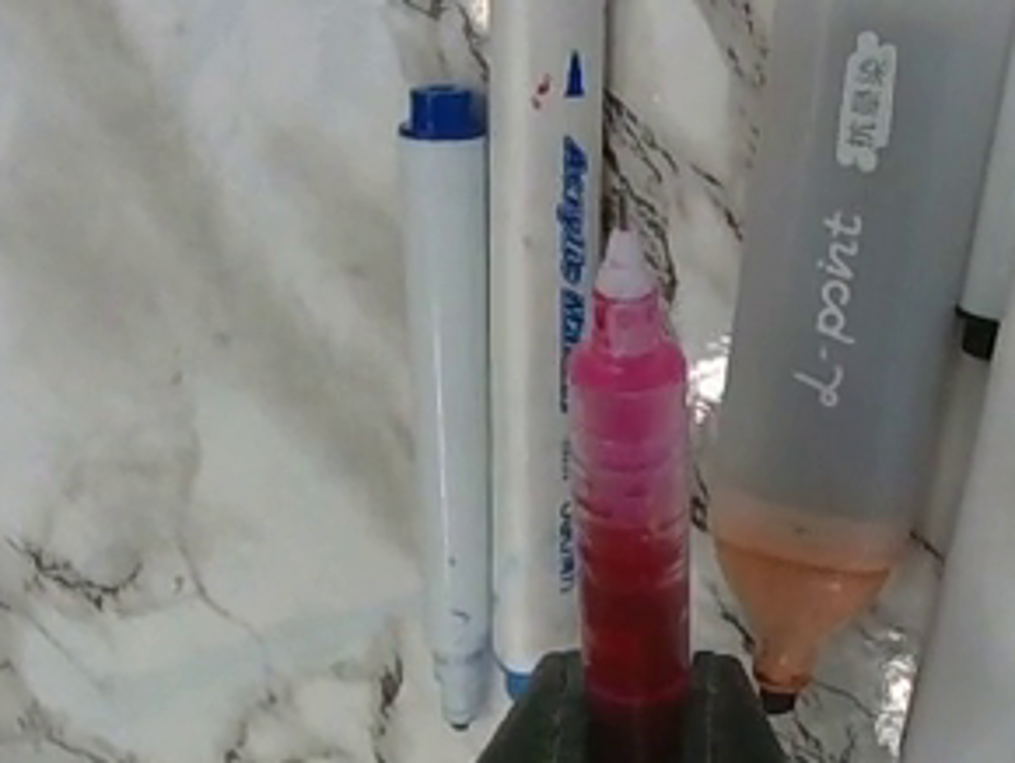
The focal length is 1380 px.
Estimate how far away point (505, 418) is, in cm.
16.3
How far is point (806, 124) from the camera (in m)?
0.139
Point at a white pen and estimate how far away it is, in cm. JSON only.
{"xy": [544, 43], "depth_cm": 14.6}
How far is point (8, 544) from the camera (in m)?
0.201
